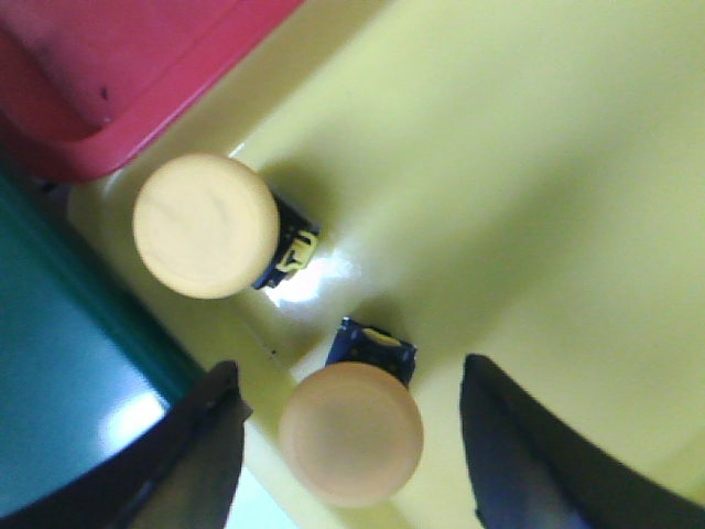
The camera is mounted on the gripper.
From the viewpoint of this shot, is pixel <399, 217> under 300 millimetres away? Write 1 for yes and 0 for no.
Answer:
1
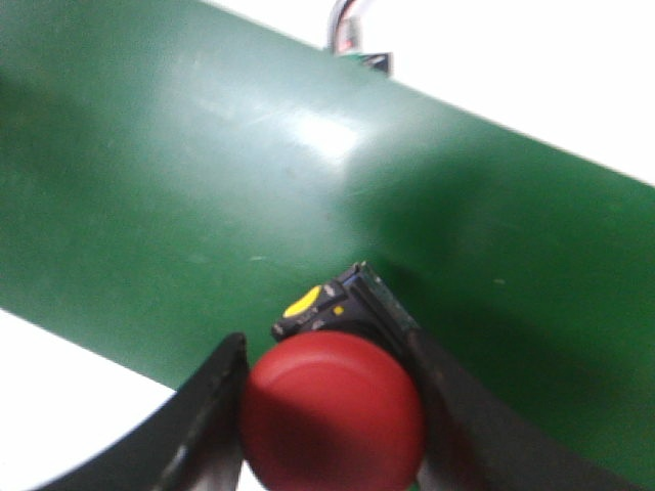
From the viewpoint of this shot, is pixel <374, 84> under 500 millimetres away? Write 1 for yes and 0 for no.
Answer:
1
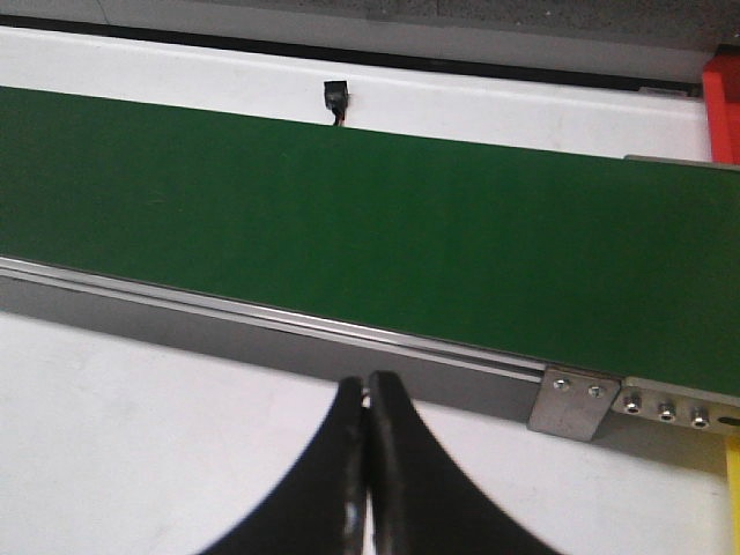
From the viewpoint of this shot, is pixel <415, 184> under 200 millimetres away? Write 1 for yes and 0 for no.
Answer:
0
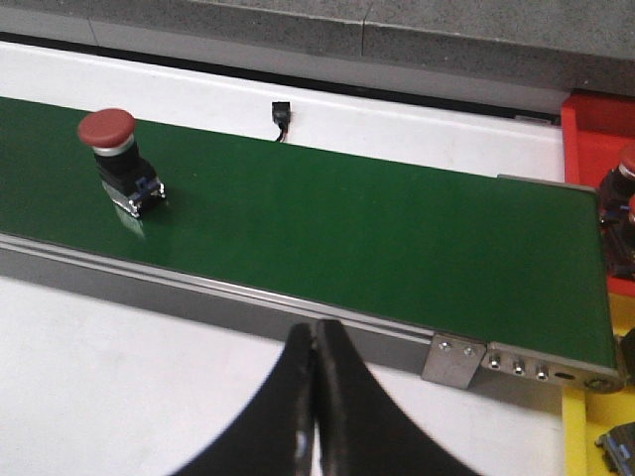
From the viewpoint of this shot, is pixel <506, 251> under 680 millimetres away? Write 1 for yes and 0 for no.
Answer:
1
